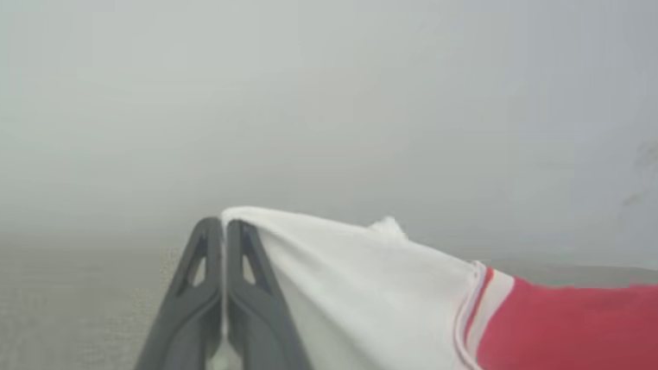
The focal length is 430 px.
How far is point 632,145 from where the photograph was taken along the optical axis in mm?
745

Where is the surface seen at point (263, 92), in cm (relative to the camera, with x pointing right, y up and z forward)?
(-8.6, 12.2, 54.9)

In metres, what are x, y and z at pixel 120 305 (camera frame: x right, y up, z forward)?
(-0.173, -0.101, 0.322)

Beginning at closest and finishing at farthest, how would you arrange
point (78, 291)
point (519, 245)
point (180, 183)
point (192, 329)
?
point (192, 329) → point (78, 291) → point (180, 183) → point (519, 245)

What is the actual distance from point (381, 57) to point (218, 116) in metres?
0.22

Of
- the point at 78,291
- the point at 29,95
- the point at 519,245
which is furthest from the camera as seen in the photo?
the point at 519,245

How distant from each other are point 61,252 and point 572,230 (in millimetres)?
799

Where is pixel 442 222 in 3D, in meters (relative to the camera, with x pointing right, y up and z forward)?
(0.178, -0.062, 0.729)

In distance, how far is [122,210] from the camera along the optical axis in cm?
57.2

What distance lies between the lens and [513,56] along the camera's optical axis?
0.62m

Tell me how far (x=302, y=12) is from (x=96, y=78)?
26.8 cm

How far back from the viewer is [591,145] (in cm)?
72.4

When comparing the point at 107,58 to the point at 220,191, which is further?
the point at 220,191

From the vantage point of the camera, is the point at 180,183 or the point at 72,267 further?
the point at 180,183

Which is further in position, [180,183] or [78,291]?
[180,183]

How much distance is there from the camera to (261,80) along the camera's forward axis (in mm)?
540

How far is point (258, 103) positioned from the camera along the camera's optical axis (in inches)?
21.79

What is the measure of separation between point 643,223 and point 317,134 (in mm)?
630

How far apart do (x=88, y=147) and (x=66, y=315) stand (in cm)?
29.3

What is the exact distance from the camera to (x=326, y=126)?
1.947 ft

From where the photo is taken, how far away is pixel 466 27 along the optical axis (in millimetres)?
582

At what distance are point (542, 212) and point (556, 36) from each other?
0.29 metres

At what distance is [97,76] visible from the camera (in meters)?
0.48
